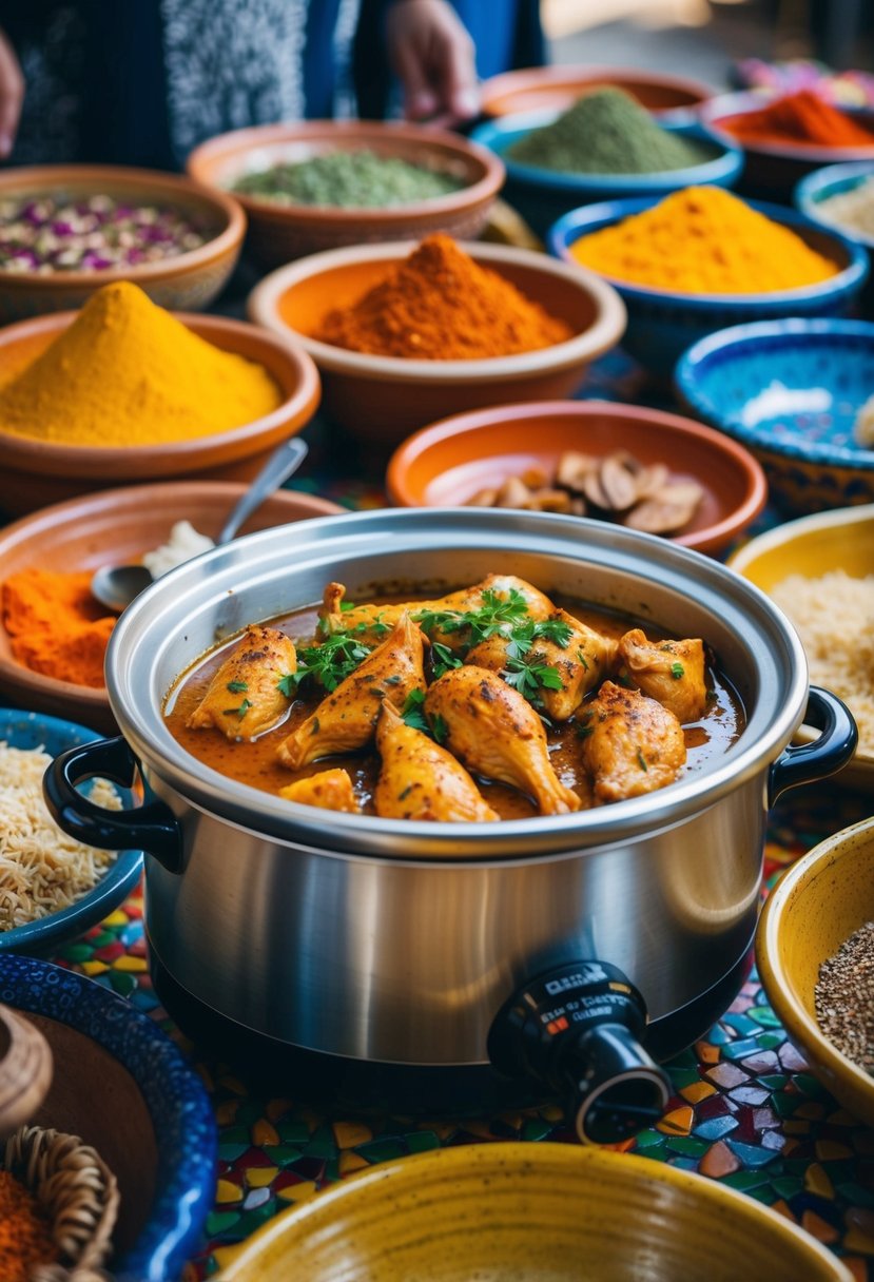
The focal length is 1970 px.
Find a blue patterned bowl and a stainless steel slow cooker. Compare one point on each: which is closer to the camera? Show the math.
Blue patterned bowl: pixel (713, 312), depth ≈ 134.6 cm
Stainless steel slow cooker: pixel (457, 894), depth ≈ 77.5 cm
Compare the depths: 77.5 < 134.6
Closer: stainless steel slow cooker
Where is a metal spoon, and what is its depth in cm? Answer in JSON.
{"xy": [255, 494], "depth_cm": 111.6}
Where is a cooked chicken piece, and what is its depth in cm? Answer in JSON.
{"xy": [452, 600], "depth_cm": 93.2}
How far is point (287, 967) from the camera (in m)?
0.80
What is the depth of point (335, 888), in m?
0.78
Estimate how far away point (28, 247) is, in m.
1.38
